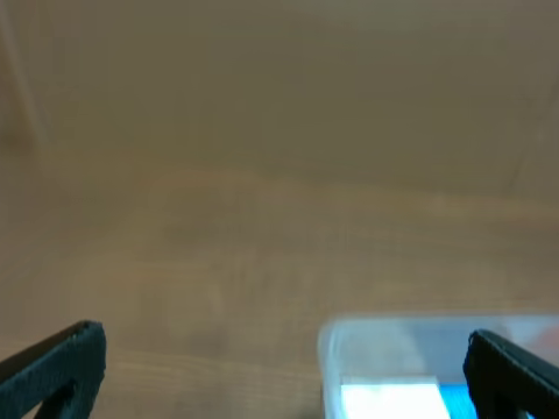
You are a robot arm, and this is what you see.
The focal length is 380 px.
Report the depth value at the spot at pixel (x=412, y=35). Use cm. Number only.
52.6
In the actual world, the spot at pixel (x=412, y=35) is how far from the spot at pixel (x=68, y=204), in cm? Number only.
53.2
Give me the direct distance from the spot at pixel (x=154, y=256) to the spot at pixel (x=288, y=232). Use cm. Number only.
17.1
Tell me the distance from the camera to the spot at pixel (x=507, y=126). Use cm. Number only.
58.9
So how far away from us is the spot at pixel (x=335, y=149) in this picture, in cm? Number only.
62.2
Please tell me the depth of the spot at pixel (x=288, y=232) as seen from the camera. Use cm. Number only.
50.5
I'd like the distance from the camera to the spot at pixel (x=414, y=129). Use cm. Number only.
59.8
